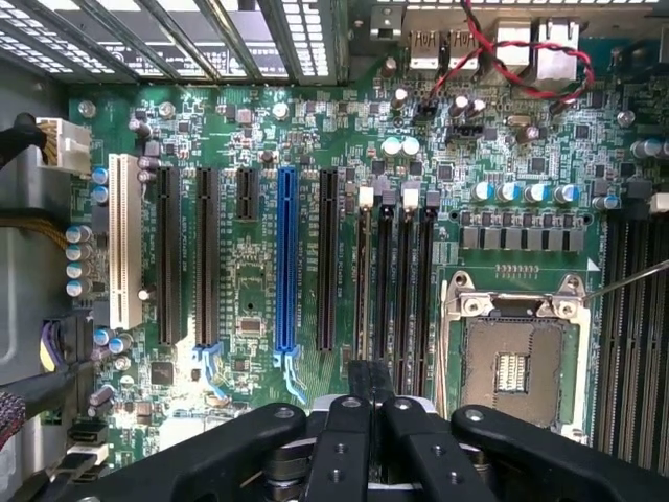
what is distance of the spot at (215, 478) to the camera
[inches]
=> About 3.3 inches from the camera.
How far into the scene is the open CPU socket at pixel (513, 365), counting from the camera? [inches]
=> Estimated at 8.2 inches.
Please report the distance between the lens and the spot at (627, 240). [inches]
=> Estimated at 7.9 inches.
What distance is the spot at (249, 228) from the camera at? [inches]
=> Roughly 8.2 inches.
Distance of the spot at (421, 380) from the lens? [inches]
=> Approximately 8.2 inches.
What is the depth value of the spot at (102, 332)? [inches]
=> Around 8.1 inches.
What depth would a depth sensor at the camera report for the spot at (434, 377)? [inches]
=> 8.2 inches.
